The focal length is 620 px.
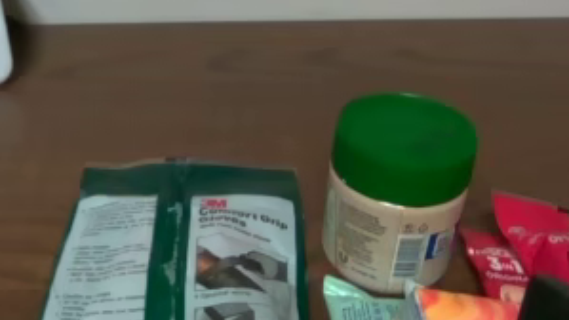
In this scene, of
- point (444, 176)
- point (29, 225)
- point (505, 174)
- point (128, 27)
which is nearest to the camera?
point (444, 176)

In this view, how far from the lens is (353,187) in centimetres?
30.2

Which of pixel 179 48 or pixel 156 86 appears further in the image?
pixel 179 48

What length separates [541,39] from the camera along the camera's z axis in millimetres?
609

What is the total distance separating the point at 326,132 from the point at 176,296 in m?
0.20

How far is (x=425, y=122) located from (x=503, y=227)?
8.2 centimetres

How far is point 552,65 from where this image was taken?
56.0cm

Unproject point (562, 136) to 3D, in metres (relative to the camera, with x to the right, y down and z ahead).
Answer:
(0.194, -0.018, 0.468)

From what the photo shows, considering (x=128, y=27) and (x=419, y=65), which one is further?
(x=128, y=27)

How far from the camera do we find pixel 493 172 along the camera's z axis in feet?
1.40

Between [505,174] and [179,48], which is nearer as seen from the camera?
[505,174]

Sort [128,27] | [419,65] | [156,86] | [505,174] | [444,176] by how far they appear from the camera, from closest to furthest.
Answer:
[444,176], [505,174], [156,86], [419,65], [128,27]

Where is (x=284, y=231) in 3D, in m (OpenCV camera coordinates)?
(-0.001, 0.039, 0.350)

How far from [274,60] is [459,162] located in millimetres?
286

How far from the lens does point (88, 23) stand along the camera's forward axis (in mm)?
595

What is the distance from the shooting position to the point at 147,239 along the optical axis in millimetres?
328

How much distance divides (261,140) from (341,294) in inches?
6.27

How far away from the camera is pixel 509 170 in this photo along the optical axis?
0.43 m

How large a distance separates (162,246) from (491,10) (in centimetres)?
45.4

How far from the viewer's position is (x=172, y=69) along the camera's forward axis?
521 millimetres

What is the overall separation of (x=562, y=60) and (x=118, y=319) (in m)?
0.46

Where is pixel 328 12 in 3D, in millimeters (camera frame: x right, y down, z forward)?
(42, -147, 617)

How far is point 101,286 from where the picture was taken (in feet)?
0.99
